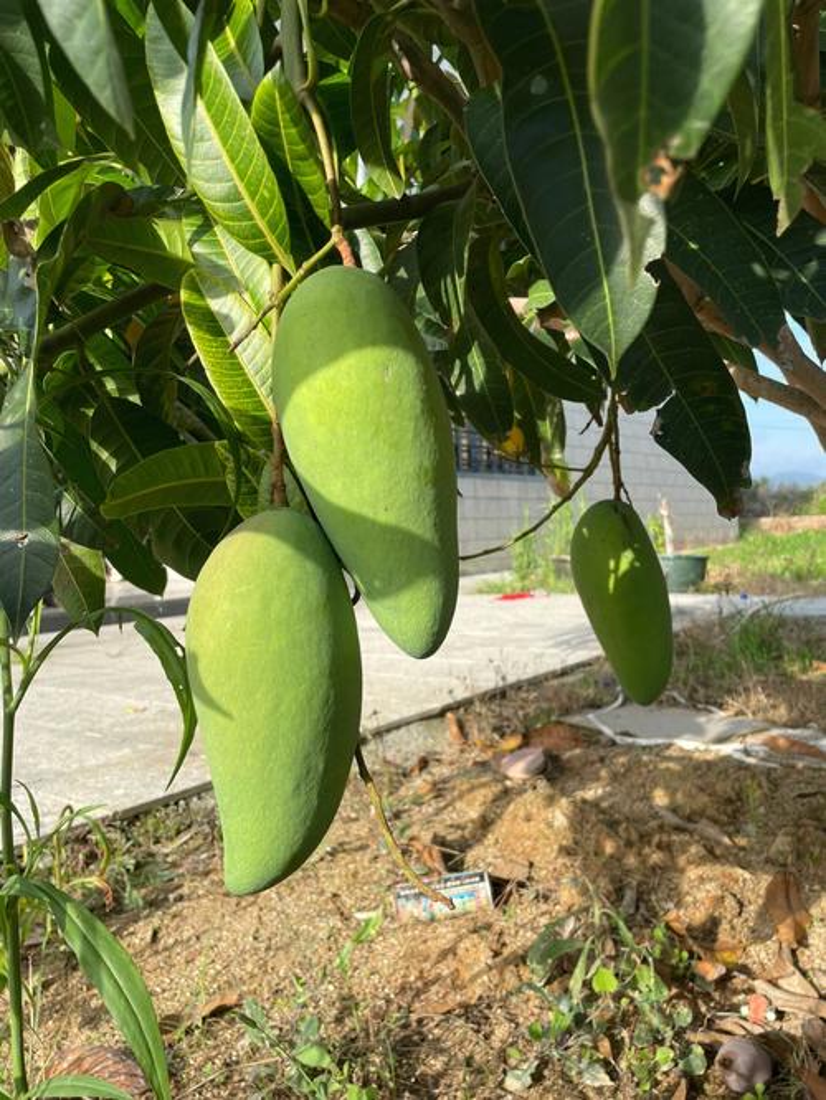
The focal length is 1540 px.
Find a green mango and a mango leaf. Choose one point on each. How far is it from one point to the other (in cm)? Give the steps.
Green mango: pixel (372, 446), depth ≈ 66.1 cm
Mango leaf: pixel (689, 397), depth ≈ 84.7 cm
Difference in the image plane ≈ 17.4 cm
Depth difference = 84.7 - 66.1 = 18.6 cm
Distance = sqrt(difference in the image plane^2 + depth difference^2) = sqrt(17.4^2 + 18.6^2) = 25.5 cm
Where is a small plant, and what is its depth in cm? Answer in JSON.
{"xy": [608, 1006], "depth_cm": 143.3}
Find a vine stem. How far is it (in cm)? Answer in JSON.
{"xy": [392, 838], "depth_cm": 68.7}
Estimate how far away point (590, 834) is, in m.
1.789
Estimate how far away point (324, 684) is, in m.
0.661
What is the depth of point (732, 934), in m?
1.575
